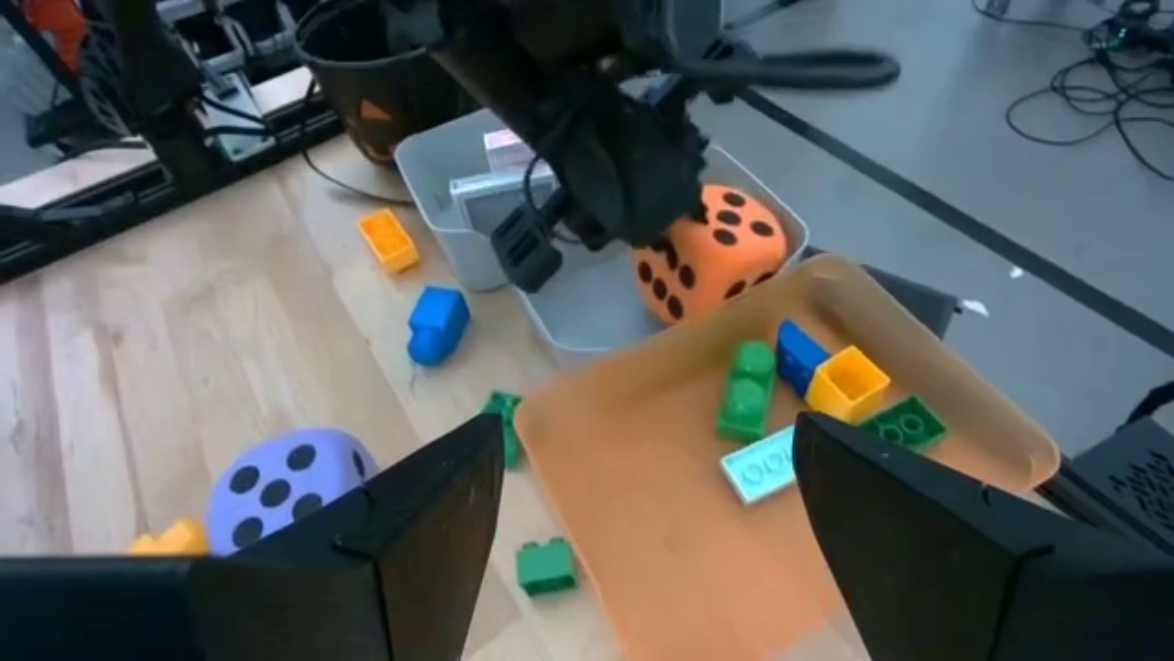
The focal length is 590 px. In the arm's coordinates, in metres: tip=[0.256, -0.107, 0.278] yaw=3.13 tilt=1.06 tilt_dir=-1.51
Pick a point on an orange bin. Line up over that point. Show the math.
Orange bin: at (736, 549)
Going straight down, the gripper lands: below the image
Offset right in the image ≈ 0.044 m
Offset up in the image ≈ 0.075 m
Image right, in the arm's axes = (cos(yaw), sin(yaw)) = (cos(3.13), sin(3.13)) = (-1.000, 0.012)
Image up, in the arm's axes = (-sin(yaw), cos(yaw)) = (-0.012, -1.000)
Move = offset right × image right + offset up × image up = 0.044 × (-1.000, 0.012) + 0.075 × (-0.012, -1.000) = (-0.045, -0.074) m
New position = tip + move = (0.256, -0.107) + (-0.045, -0.074) = (0.211, -0.181) m
Length of the move = √((-0.045)² + (-0.074)²) = 0.087 m
Lined up to begin with (within 0.02 m)? 0.087 ≥ 0.02, so no
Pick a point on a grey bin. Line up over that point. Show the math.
Grey bin: at (587, 322)
Going straight down, the gripper lands: below the image
Offset right in the image ≈ -0.046 m
Offset up in the image ≈ 0.257 m
Image right, in the arm's axes = (cos(yaw), sin(yaw)) = (cos(3.13), sin(3.13)) = (-1.000, 0.012)
Image up, in the arm's axes = (-sin(yaw), cos(yaw)) = (-0.012, -1.000)
Move = offset right × image right + offset up × image up = -0.046 × (-1.000, 0.012) + 0.257 × (-0.012, -1.000) = (0.043, -0.258) m
New position = tip + move = (0.256, -0.107) + (0.043, -0.258) = (0.299, -0.365) m
Length of the move = √(0.043² + (-0.258)²) = 0.262 m
Lined up to begin with (within 0.02 m)? 0.262 ≥ 0.02, so no
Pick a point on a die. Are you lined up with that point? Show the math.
Die: at (721, 248)
Going straight down, the gripper lands: below the image
Offset right in the image ≈ 0.052 m
Offset up in the image ≈ 0.229 m
Image right, in the arm's axes = (cos(yaw), sin(yaw)) = (cos(3.13), sin(3.13)) = (-1.000, 0.012)
Image up, in the arm's axes = (-sin(yaw), cos(yaw)) = (-0.012, -1.000)
Move = offset right × image right + offset up × image up = 0.052 × (-1.000, 0.012) + 0.229 × (-0.012, -1.000) = (-0.055, -0.228) m
New position = tip + move = (0.256, -0.107) + (-0.055, -0.228) = (0.201, -0.335) m
Length of the move = √((-0.055)² + (-0.228)²) = 0.235 m
Lined up (within 0.02 m)? 0.235 ≥ 0.02, so no
